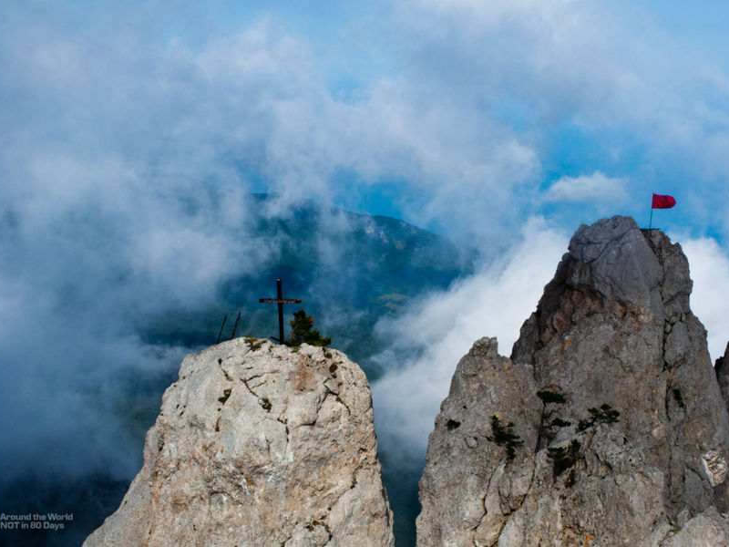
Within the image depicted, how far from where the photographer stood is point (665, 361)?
62.3 meters

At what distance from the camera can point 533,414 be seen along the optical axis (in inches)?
2262

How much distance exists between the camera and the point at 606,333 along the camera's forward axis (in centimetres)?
6173

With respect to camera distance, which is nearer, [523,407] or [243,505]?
[243,505]

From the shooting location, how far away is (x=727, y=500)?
61.1 m

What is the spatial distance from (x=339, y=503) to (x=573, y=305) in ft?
138

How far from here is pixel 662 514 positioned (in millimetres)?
40612

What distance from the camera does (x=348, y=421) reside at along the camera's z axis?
4032cm

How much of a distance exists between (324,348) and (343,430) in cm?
671

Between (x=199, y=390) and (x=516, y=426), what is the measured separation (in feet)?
111

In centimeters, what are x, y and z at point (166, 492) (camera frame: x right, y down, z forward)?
(-1505, 1666, 3902)

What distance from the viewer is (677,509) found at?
188 ft

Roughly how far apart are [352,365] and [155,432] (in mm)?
17265

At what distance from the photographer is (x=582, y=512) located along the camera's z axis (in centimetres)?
4228

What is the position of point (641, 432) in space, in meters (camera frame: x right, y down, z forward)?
(31.26, 18.00, 57.65)

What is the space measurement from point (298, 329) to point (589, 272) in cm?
4015

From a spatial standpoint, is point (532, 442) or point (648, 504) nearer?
point (648, 504)

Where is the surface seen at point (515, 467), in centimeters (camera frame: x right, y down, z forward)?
(1438, 1849, 4872)

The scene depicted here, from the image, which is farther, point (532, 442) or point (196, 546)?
point (532, 442)

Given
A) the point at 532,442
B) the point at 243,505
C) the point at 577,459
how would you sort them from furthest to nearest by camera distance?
the point at 532,442
the point at 577,459
the point at 243,505

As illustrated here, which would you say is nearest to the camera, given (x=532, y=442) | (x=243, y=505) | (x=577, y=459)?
(x=243, y=505)

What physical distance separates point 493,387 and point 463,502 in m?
13.3

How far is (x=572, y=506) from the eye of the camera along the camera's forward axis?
141 feet
